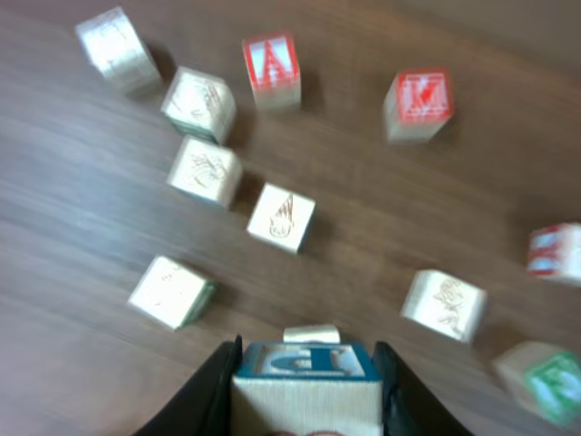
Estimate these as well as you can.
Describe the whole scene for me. You are looking down at a brown wood-grain surface with small pale blocks spread across it. Several blocks have line drawings on their top faces, while others show red, green or blue markings. Your dark gripper fingers are at the bottom of the view, on either side of a block with a blue-marked face.
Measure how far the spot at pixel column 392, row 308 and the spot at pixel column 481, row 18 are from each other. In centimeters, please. Around 21.2 cm
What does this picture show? Small printed cubes, some with red, green or blue markings, are scattered on a brown wood-grain surface, with black gripper fingers at the bottom edge.
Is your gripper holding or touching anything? Yes, a pale block with a blue-marked face appears to be held between your black fingers.
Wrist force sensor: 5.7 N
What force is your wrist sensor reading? Your wrist force sensor reads 5.7 N.
